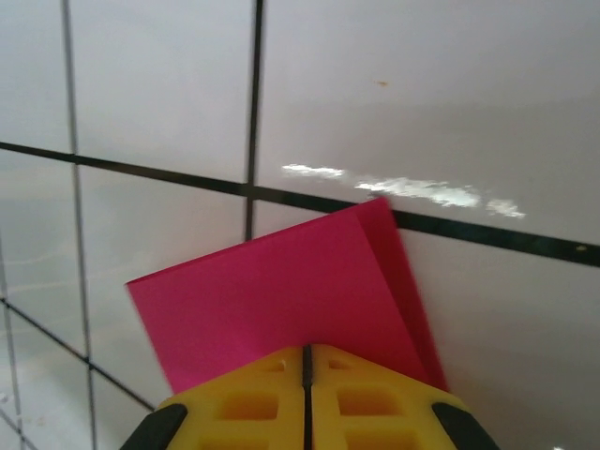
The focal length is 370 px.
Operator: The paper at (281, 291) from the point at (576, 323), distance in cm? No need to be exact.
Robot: Approximately 6 centimetres.
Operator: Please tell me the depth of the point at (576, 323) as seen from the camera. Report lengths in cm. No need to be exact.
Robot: Looks like 7 centimetres.
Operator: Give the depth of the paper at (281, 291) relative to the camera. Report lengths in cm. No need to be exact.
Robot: Depth: 9 centimetres.
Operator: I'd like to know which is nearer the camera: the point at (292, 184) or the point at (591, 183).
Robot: The point at (591, 183) is nearer the lens.
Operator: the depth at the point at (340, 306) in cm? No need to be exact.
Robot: About 9 centimetres.
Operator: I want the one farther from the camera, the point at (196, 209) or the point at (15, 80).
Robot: That's the point at (15, 80).
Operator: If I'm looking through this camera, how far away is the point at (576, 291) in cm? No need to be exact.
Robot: Maybe 7 centimetres.
